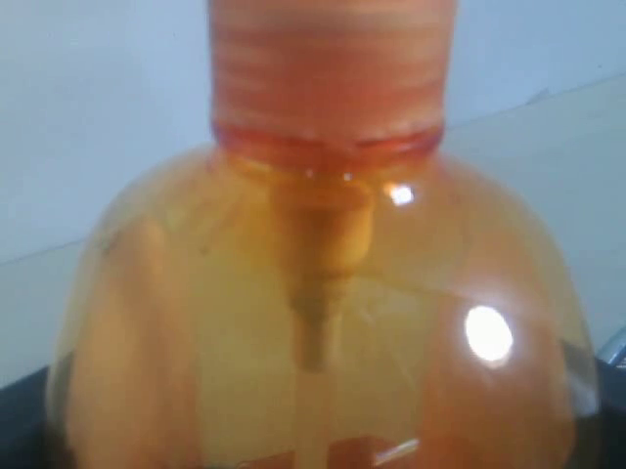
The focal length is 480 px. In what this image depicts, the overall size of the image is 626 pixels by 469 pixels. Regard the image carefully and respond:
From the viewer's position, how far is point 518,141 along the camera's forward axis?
1.522 feet

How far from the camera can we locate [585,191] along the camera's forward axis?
374 millimetres

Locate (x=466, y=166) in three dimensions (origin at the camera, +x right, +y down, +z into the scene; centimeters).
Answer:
(14.5, -4.3, 45.1)

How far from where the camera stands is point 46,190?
1.646 ft

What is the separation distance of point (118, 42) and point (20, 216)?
236 mm

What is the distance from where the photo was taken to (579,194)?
375 mm

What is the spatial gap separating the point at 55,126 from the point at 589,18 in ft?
1.656

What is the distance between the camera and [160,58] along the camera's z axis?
0.424 metres

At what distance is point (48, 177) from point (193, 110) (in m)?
0.170

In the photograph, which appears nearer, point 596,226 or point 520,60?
point 596,226

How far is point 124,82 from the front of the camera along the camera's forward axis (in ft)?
1.424

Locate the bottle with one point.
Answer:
(314,294)

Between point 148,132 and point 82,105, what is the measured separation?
60 mm

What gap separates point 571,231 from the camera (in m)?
0.345

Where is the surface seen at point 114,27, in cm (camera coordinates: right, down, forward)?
(-16.3, -15.4, 40.5)

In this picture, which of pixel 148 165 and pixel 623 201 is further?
pixel 148 165

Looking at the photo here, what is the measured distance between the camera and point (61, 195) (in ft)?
1.663
